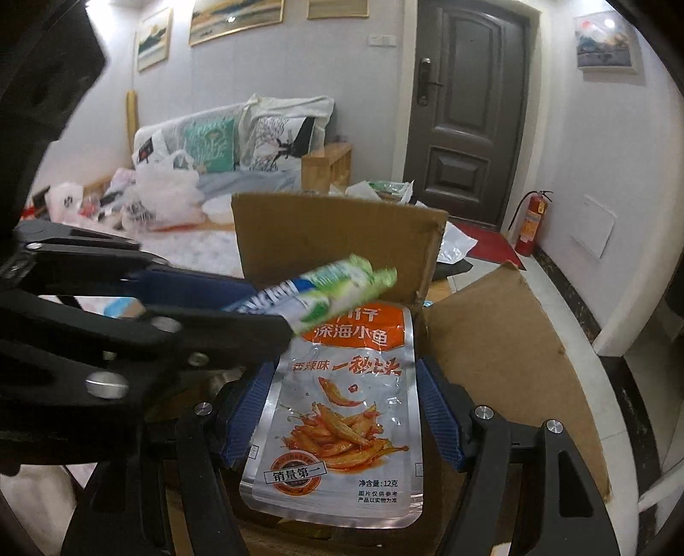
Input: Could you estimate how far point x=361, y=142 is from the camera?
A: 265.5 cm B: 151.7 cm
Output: B
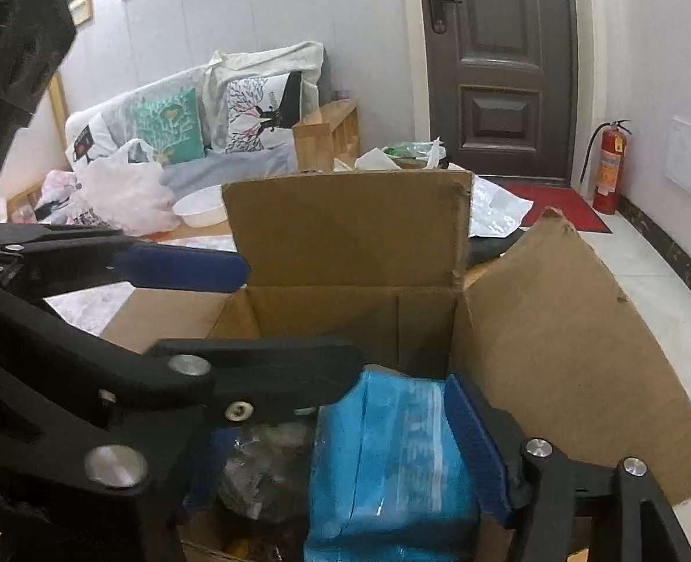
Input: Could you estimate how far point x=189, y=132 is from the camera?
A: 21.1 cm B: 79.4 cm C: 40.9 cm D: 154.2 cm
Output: D
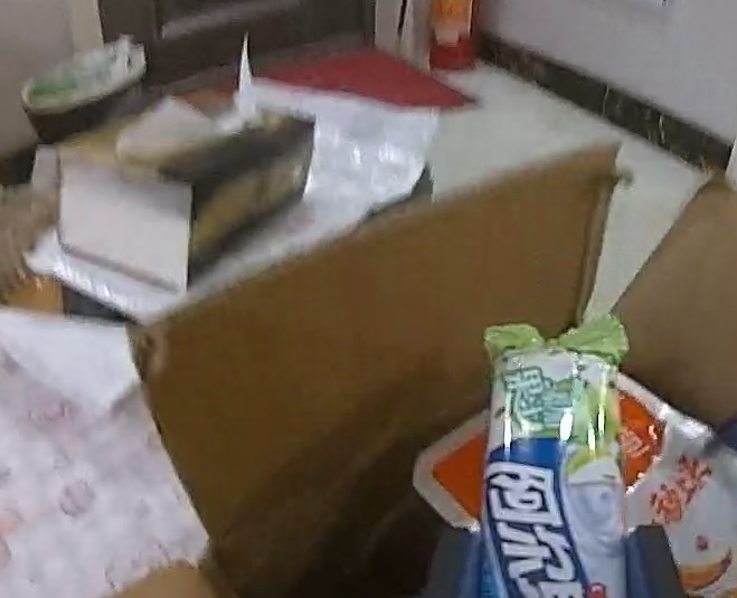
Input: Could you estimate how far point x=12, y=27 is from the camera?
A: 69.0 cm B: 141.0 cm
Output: B
